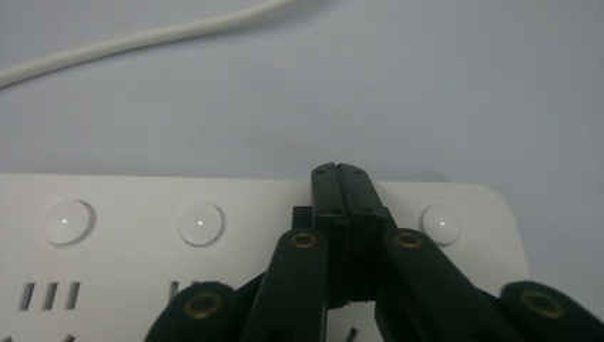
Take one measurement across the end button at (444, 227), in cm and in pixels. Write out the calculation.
Real size ≈ 1.5 cm
Edge pixels: (425, 210), (456, 238)
Apparent size = √((456 − 425)² + (238 − 210)²) = 42 px
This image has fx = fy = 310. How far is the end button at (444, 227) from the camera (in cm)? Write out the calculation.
Depth = focal length × real size / apparent size = 310 × 1.5 / 42 = 11.1 cm
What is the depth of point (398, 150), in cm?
15.9
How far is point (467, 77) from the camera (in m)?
0.181
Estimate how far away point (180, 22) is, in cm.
17.4
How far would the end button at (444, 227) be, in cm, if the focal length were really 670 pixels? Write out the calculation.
Depth = focal length × real size / apparent size = 670 × 1.5 / 42 = 23.9 cm
